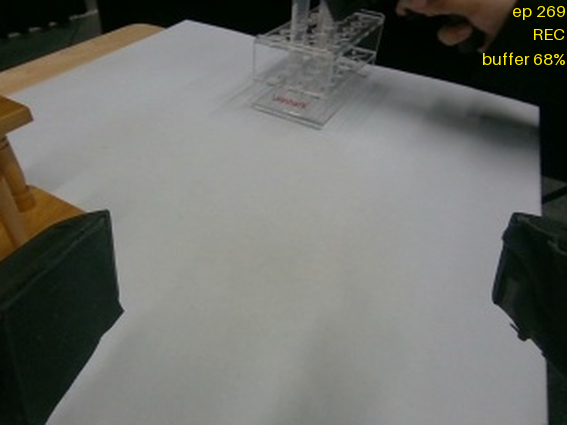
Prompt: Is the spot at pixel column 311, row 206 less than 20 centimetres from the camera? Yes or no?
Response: No.

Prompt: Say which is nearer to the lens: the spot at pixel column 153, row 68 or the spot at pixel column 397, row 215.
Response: The spot at pixel column 397, row 215.

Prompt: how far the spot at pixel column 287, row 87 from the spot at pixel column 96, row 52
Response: 30.0 centimetres.

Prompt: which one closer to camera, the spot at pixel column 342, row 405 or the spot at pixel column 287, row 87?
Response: The spot at pixel column 342, row 405.

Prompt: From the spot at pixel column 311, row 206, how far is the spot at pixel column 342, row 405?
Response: 15.1 centimetres.

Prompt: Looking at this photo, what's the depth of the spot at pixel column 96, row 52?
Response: 54.2 centimetres.

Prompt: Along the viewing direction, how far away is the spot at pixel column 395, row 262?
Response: 27.1 centimetres.

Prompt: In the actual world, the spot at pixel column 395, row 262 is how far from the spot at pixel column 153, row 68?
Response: 36.7 centimetres.

